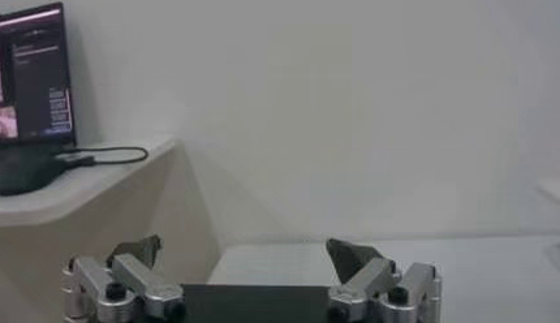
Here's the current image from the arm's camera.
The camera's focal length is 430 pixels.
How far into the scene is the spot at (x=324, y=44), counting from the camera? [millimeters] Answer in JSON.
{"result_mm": 667}
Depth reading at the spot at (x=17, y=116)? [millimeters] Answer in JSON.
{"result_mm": 738}
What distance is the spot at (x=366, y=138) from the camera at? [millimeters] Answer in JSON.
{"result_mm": 686}
